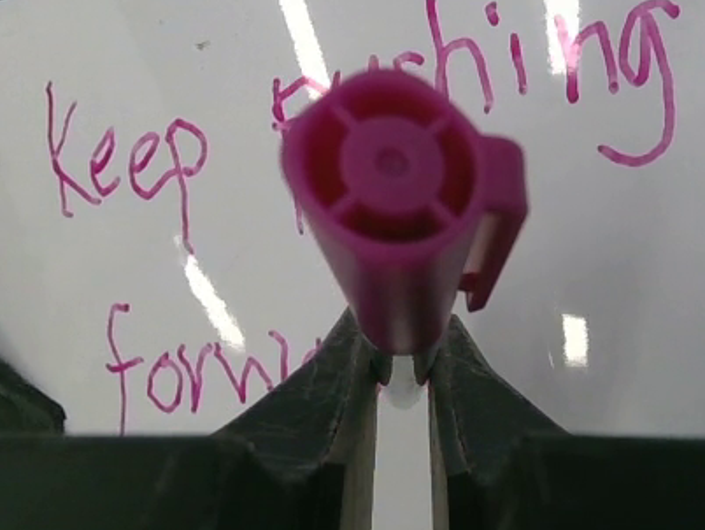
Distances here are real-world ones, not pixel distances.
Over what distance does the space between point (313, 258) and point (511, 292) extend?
0.214 ft

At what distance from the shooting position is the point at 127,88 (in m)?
0.24

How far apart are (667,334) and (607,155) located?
0.05 m

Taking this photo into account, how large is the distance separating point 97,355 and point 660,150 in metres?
0.22

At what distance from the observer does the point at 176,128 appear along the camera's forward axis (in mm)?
235

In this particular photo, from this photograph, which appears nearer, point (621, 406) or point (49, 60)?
point (621, 406)

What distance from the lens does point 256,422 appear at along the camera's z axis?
8.7 cm

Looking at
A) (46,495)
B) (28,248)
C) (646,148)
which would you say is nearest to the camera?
(46,495)

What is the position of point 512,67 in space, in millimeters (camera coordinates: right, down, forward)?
(44, -54, 182)

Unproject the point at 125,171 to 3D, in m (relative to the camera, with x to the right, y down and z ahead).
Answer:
(-0.080, -0.033, 0.249)

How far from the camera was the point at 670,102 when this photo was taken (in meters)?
0.17

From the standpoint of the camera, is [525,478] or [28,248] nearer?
[525,478]

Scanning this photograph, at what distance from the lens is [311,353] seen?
234 millimetres

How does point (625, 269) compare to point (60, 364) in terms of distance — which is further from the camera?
point (60, 364)

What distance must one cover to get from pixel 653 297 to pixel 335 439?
0.427ft

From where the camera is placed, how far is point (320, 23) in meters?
0.20

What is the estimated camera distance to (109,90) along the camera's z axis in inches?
9.59

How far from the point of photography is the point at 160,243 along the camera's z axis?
250mm

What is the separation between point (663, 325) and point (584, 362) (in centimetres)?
2.5

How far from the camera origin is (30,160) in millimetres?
268

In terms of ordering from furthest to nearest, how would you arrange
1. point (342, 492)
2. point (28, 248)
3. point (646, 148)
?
point (28, 248), point (646, 148), point (342, 492)

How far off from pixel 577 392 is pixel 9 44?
0.23 meters

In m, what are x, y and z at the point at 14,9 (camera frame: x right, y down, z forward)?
(-0.120, -0.092, 0.253)
